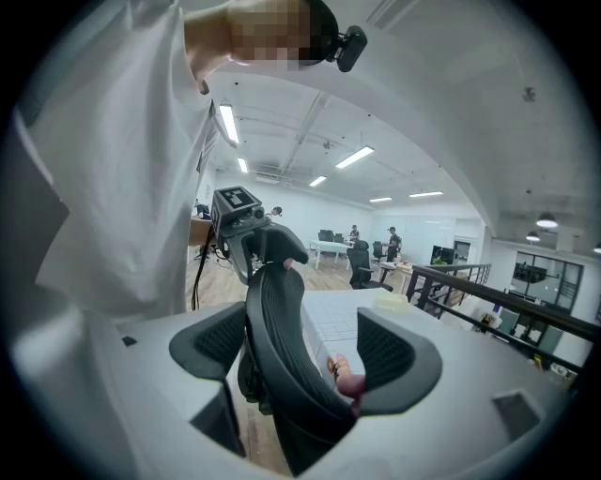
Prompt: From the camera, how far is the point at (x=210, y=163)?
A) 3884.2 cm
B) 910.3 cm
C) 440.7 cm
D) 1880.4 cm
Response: C) 440.7 cm

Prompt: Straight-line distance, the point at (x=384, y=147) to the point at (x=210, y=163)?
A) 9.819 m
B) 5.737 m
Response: B) 5.737 m

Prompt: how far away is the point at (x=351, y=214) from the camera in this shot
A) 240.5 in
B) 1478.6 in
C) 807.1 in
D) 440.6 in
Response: A) 240.5 in

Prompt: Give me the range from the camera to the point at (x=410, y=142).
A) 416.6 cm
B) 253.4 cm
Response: B) 253.4 cm

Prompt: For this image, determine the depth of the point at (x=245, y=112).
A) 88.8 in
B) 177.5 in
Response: A) 88.8 in

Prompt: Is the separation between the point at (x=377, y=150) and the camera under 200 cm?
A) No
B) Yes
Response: A) No

